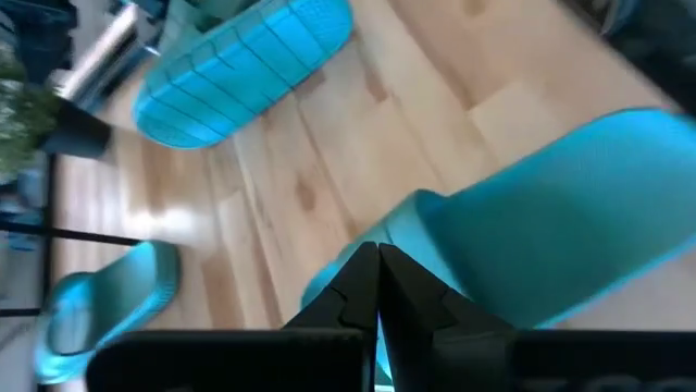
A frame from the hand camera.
**Question:** What is the Euclidean distance between the strap @ (409, 236) and the point at (393, 221)?
**Answer:** 15 millimeters

**Question:** For this image, determine the depth of the strap @ (409, 236).
**Answer:** 197 millimeters

**Question:** Which one is closer up, the point at (570, 204) or the point at (177, 112)?
**Answer:** The point at (570, 204)

**Question:** Work out whether the point at (393, 221) or the point at (89, 302) is the more distant one.
**Answer:** The point at (89, 302)

**Question:** What distance is there between the point at (348, 239) and the point at (177, 112)?
**Answer:** 215 millimeters

**Question:** Find the difference in distance from the camera, the point at (85, 124) versus the point at (73, 364).
**Answer:** 136 millimeters

